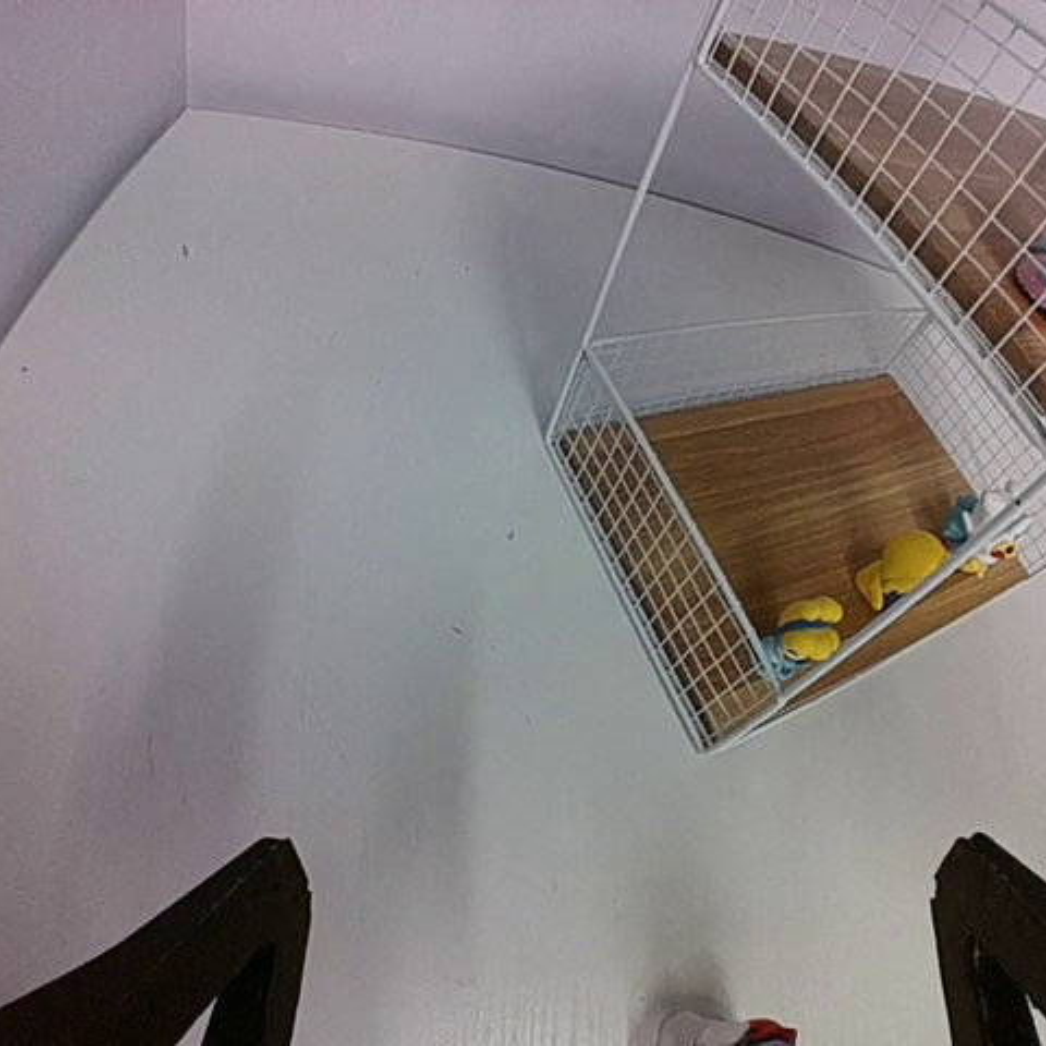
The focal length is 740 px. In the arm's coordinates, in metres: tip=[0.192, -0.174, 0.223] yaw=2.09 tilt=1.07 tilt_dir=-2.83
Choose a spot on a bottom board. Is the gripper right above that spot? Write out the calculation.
Bottom board: pixel (818, 467)
Spot straight below the gripper: (435, 921)
Error right in the image: about 0.208 m
Error up in the image: about 0.276 m
Image right, in the arm's axes = (cos(yaw), sin(yaw)) = (cos(2.09), sin(2.09)) = (-0.496, 0.868)
Image up, in the arm's axes = (-sin(yaw), cos(yaw)) = (-0.868, -0.496)
Move = error right * image right + error up * image up = 0.208 * (-0.496, 0.868) + 0.276 * (-0.868, -0.496) = (-0.343, 0.044) m
Target = tip + move = (0.192, -0.174) + (-0.343, 0.044) = (-0.151, -0.130) m
Length of the move = sqrt((-0.343)^2 + 0.044^2) = 0.346 m
Lined up (within 0.02 m)? 0.346 >= 0.02, so no
